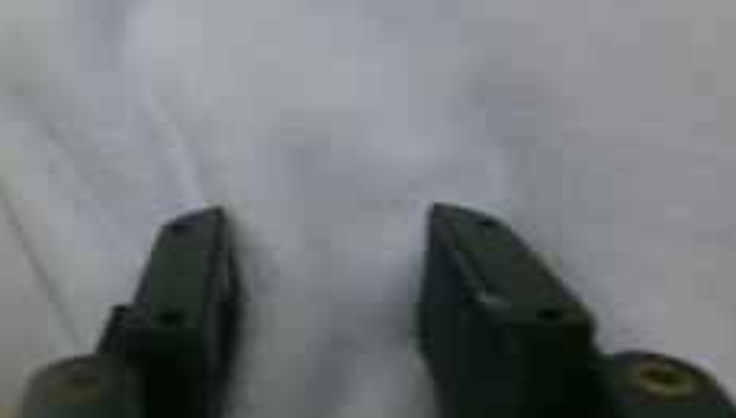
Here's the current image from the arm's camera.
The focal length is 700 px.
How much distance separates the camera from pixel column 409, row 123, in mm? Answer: 126 mm.
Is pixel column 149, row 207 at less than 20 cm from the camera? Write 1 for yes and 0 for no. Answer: 1
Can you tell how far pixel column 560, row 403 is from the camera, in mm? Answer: 74 mm.
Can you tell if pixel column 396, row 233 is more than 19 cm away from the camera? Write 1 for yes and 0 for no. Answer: 0
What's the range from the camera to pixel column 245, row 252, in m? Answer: 0.105 m.
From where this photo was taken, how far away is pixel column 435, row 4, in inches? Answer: 5.5 in.
